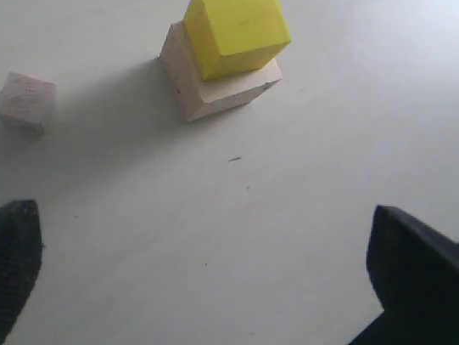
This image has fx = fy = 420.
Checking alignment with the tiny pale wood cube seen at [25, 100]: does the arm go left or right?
left
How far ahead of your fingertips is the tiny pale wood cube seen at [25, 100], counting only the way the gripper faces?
241 mm
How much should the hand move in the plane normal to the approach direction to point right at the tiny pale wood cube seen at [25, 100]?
155 mm left, then 37 mm down
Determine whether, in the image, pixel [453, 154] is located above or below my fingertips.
above
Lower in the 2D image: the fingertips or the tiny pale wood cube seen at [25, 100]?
the fingertips
